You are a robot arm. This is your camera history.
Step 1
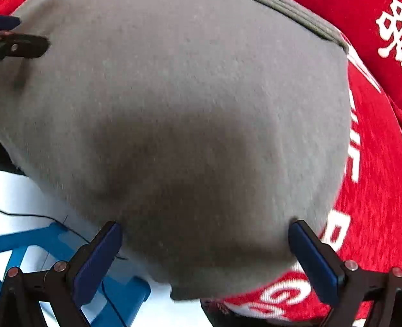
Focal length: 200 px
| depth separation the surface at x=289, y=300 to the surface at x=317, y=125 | 23 mm |
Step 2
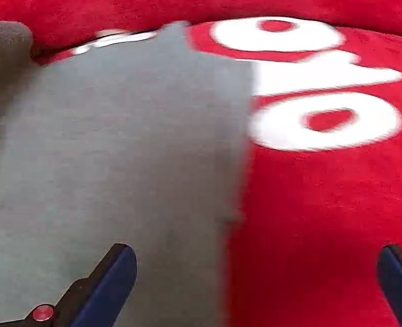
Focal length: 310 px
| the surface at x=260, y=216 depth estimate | 178 mm |
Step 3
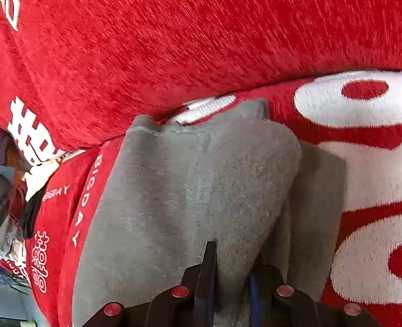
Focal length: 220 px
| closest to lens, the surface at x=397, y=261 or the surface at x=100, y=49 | the surface at x=397, y=261 |
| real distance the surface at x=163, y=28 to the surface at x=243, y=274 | 185 mm |
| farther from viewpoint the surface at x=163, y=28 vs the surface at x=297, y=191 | the surface at x=163, y=28 |
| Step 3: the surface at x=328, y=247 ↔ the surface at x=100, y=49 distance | 261 mm |
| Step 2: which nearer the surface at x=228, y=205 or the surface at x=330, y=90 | the surface at x=228, y=205 |
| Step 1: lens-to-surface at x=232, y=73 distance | 118 mm |
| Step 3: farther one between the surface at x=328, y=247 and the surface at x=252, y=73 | the surface at x=252, y=73 |
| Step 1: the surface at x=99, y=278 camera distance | 76 mm |
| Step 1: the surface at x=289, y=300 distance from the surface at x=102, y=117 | 165 mm |
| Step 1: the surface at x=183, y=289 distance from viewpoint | 101 mm |
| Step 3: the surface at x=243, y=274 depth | 94 mm |
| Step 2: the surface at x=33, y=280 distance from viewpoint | 170 mm |
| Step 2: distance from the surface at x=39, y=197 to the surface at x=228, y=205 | 133 mm |
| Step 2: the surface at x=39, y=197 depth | 199 mm |
